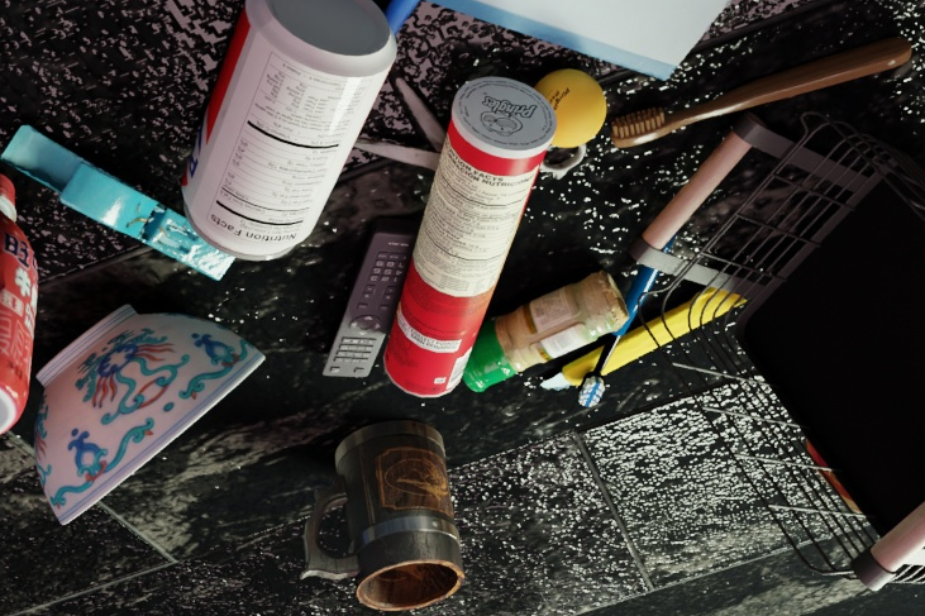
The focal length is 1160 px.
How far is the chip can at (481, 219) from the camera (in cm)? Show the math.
Opposite edges: (513, 79), (416, 396)
Real size parallel to the image plane ≈ 18.3 cm
Size in pixels = √((513 − 416)² + (396 − 79)²) = 332 px
Distance from the camera = focal length × real size ÷ size in pixels = 1160 × 18.3 ÷ 332 = 63.9 cm
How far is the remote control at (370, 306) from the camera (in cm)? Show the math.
Opposite edges: (401, 217), (346, 377)
Real size parallel to the image plane ≈ 10.3 cm
Size in pixels = √((401 − 346)² + (377 − 217)²) = 169 px
Distance from the camera = focal length × real size ÷ size in pixels = 1160 × 10.3 ÷ 169 = 70.7 cm
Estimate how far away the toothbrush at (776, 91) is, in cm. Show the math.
Opposite edges: (611, 137), (910, 46)
Real size parallel to the image plane ≈ 17.0 cm
Size in pixels = √((910 − 611)² + (137 − 46)²) = 313 px
Distance from the camera = focal length × real size ÷ size in pixels = 1160 × 17.0 ÷ 313 = 63.0 cm
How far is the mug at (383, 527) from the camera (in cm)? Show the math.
Opposite edges: (384, 422), (384, 611)
Real size parallel to the image plane ≈ 13.3 cm
Size in pixels = 611 − 422 = 189 px
Distance from the camera = focal length × real size ÷ size in pixels = 1160 × 13.3 ÷ 189 = 81.6 cm
